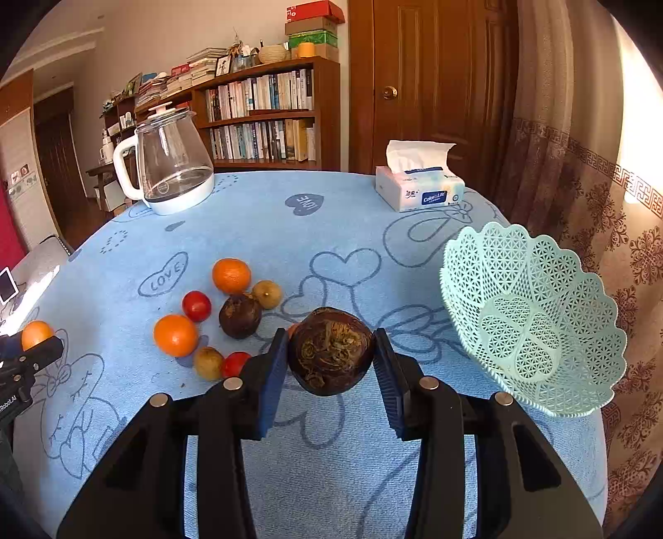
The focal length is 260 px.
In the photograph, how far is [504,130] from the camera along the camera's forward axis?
2.724ft

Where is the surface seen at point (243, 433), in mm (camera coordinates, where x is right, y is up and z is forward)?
(-25, -47, 61)

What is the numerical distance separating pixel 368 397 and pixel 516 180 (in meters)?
0.951

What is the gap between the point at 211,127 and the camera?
1229mm

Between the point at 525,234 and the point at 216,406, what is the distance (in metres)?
0.314

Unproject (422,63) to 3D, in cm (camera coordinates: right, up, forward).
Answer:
(42.7, 95.1, 81.3)

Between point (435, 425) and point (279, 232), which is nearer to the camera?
point (435, 425)

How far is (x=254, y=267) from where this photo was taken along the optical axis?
27.4 centimetres

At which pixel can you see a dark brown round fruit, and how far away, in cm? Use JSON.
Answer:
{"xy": [330, 353], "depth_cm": 10.3}

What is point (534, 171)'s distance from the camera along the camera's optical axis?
23.32 inches

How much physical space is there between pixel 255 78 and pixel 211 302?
50.23 inches

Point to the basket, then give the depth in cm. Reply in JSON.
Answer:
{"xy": [535, 319], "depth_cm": 19.6}

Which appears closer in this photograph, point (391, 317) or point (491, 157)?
point (391, 317)

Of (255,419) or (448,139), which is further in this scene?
(448,139)

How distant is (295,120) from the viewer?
3.404 ft

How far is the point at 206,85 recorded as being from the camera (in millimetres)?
1009

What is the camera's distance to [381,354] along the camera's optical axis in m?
0.096

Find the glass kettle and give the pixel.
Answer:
(170, 166)

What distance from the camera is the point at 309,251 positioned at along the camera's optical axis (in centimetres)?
29.1

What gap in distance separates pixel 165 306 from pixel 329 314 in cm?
21.1
